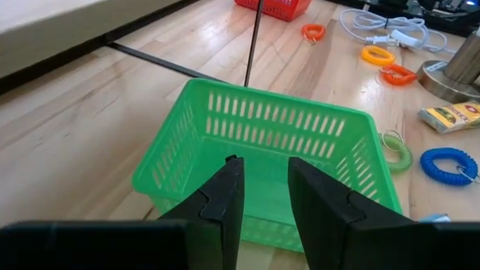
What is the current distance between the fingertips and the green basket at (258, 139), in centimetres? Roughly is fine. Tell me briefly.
The straight-line distance between the gripper tips and the green basket at (258, 139) is 14 centimetres.
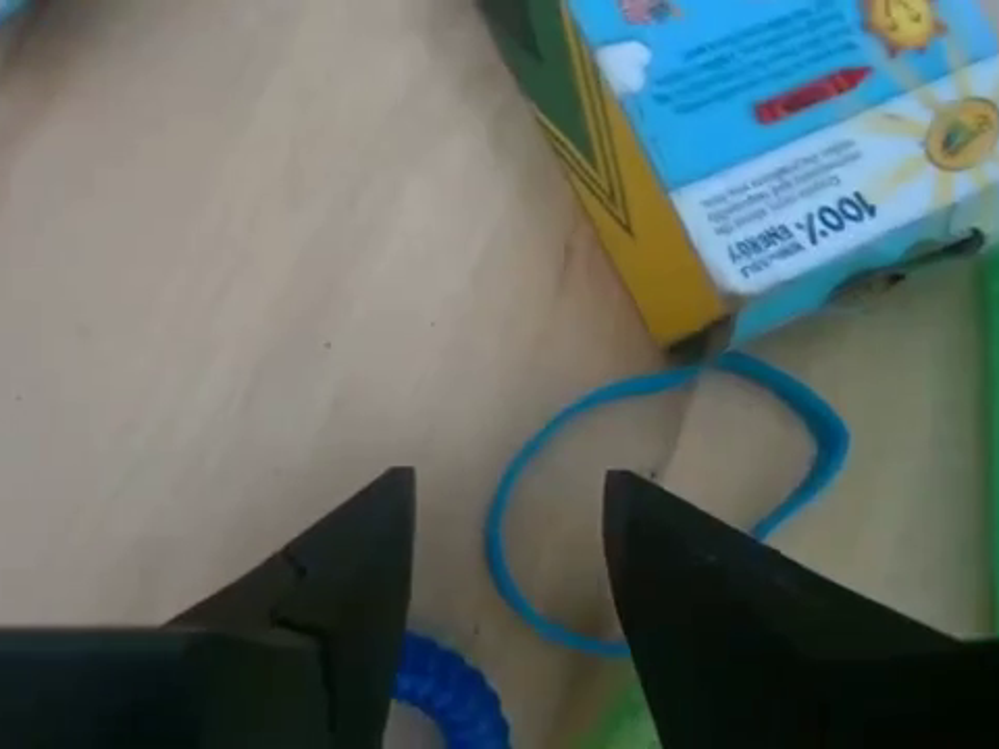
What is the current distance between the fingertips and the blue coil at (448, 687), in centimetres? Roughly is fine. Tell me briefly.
The straight-line distance between the gripper tips and the blue coil at (448, 687) is 3 centimetres.
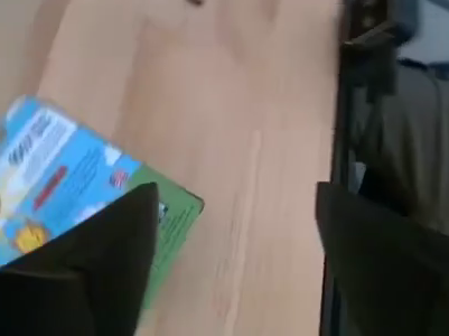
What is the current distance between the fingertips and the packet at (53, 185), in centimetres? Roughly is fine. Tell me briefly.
The straight-line distance between the gripper tips and the packet at (53, 185) is 10 centimetres.
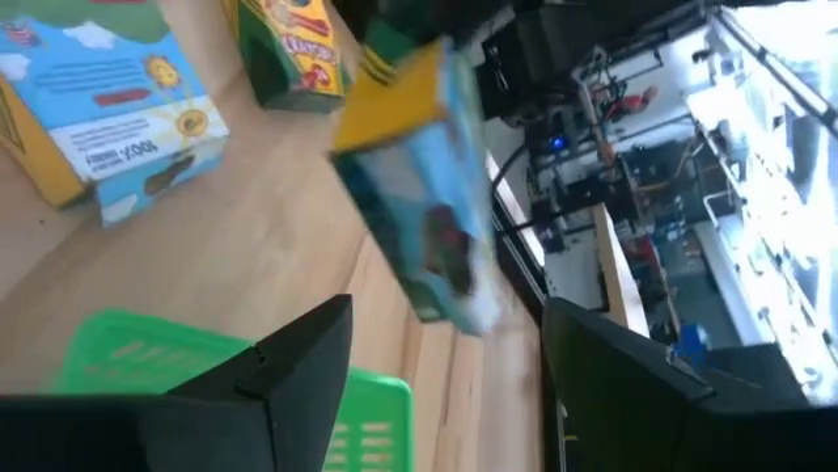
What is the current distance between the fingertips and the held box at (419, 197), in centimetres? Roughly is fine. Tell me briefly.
The straight-line distance between the gripper tips and the held box at (419, 197) is 3 centimetres.
